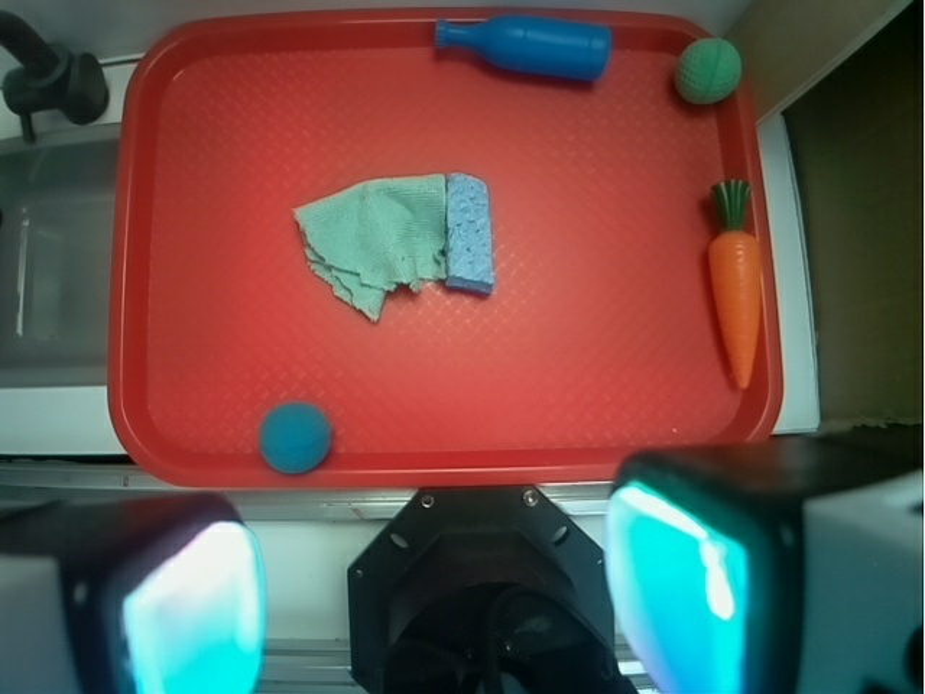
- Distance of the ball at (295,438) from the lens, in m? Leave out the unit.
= 0.274
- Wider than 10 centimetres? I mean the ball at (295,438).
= no
